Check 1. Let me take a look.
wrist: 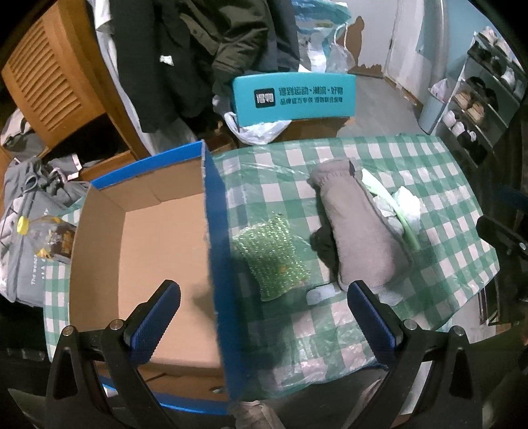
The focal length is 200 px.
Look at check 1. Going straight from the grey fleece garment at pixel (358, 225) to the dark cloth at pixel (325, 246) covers 5.4 cm.
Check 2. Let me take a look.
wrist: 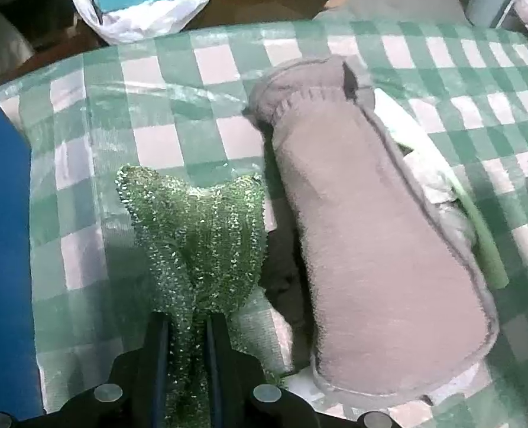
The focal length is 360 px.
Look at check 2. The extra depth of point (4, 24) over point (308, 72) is 28.9 cm.
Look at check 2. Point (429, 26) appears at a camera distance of 32.1 cm.
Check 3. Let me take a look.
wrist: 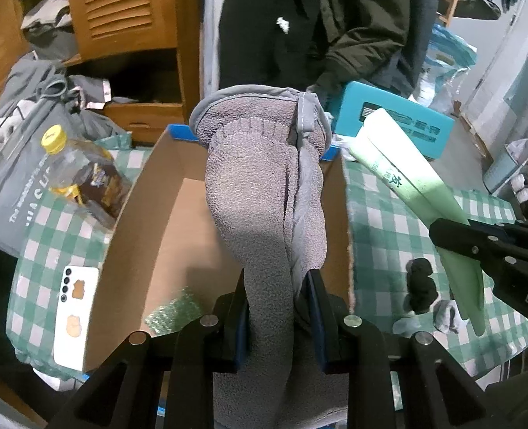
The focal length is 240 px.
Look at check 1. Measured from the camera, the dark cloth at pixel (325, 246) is 26.8 cm away.
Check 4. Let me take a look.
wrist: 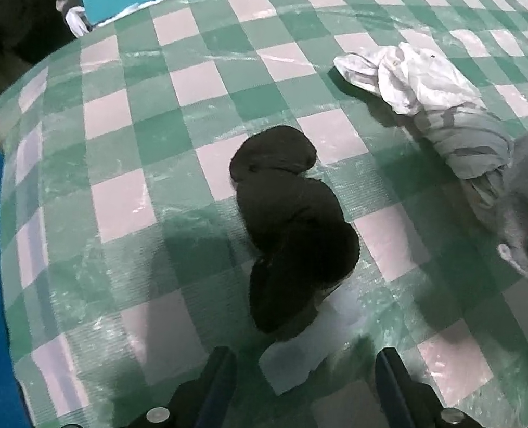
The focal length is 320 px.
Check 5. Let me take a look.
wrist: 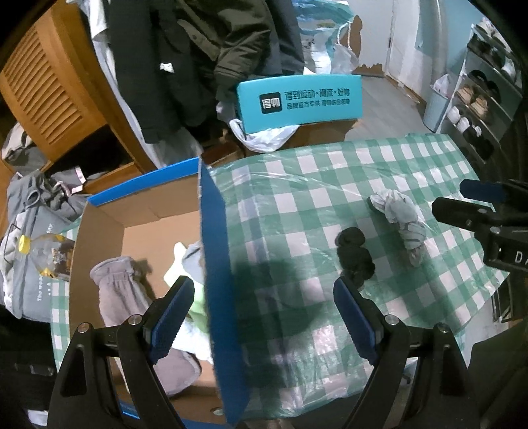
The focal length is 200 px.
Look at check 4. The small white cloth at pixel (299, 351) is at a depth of 12.1 cm.
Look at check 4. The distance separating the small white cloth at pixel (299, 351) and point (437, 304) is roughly 7.0 cm.
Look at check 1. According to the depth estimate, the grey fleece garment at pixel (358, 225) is 24.4 cm from the camera.
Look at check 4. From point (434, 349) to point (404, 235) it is 5.8 cm.
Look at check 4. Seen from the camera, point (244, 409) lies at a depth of 11.2 cm.
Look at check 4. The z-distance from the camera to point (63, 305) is 12.3 cm.
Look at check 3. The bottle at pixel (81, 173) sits 20.0 cm from the camera.
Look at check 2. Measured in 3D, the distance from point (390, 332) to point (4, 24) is 78.5 cm.
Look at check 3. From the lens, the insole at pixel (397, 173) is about 13.5 cm away.
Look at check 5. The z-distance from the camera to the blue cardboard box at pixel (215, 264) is 19.7 cm.
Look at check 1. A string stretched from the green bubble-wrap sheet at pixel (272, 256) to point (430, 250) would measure 29.4 cm.
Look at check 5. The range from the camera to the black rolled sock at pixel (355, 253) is 23.7 cm.
